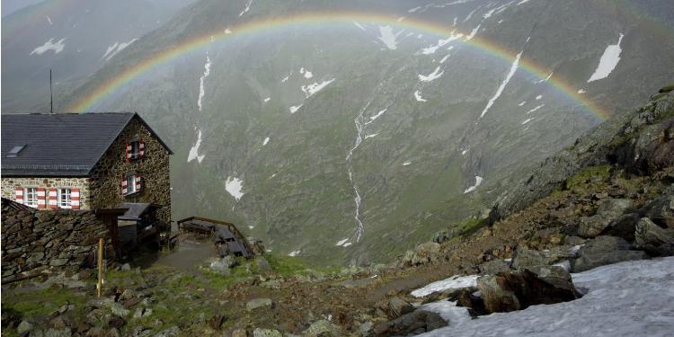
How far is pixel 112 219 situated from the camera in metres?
26.5

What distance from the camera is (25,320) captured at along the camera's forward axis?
16.9m

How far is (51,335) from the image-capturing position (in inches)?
634

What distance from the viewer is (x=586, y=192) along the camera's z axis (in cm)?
2148

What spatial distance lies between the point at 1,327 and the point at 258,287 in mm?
9897

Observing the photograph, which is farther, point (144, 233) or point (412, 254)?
point (144, 233)

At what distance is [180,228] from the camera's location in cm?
3700

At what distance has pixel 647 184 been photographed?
18109mm

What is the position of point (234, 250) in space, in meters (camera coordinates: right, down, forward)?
(-7.15, 5.68, 30.91)

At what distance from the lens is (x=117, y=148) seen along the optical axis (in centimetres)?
3347

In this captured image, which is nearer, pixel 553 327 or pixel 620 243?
pixel 553 327

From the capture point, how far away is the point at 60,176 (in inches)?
1200

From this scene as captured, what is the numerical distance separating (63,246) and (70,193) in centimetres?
826

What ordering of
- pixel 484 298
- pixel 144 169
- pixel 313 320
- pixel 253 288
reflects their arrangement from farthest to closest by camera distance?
pixel 144 169, pixel 253 288, pixel 313 320, pixel 484 298

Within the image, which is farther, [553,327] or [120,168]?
[120,168]

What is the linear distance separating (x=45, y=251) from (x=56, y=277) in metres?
1.54

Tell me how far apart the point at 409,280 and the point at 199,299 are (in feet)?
31.7

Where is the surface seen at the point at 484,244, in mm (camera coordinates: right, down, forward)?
(6927, 3579, 20844)

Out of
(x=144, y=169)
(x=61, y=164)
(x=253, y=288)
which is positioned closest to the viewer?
(x=253, y=288)

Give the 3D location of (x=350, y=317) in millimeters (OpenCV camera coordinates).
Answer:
(456, 4881, 14555)

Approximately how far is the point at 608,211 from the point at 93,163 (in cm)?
3050

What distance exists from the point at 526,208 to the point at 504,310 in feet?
49.8

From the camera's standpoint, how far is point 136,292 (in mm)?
21234
